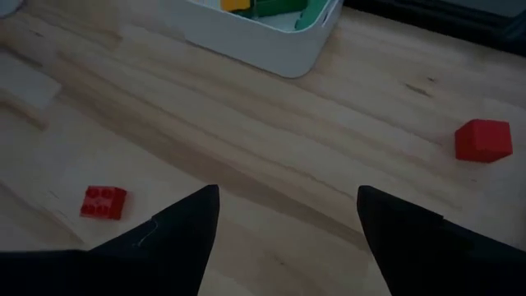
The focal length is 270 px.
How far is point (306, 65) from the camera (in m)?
0.293
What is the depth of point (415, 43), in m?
0.309
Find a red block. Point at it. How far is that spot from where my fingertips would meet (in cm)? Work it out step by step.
Where the fingertips would meet: at (292, 194), depth ~ 10.9 cm
Red block: at (482, 138), depth ~ 23.3 cm
Ahead = object depth - fingertip depth = 23.3 - 10.9 = 12.4 cm
Right of the fingertips ~ 18.1 cm
Down from the fingertips ~ -2.8 cm
Distance = sqrt(ahead**2 + right**2 + down**2) = sqrt(12.4**2 + 18.1**2 + (-2.8)**2) = 22.1 cm
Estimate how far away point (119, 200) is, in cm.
27.5
